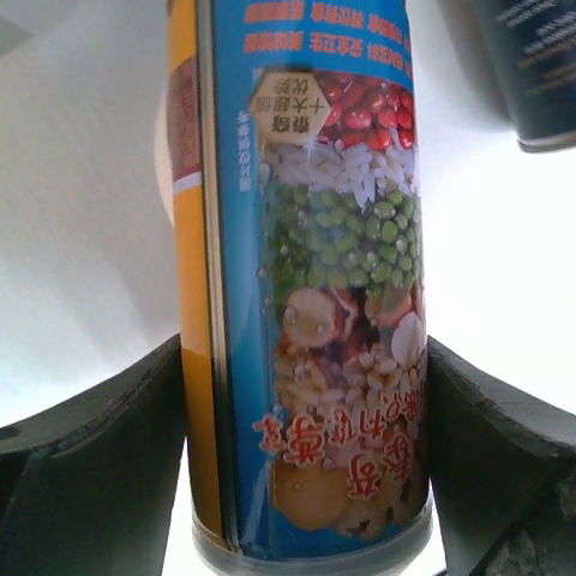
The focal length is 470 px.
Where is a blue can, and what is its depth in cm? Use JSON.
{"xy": [319, 300], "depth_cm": 9.7}
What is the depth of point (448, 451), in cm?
11.1
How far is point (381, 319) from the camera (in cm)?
10.2
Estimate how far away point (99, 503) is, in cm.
8.0
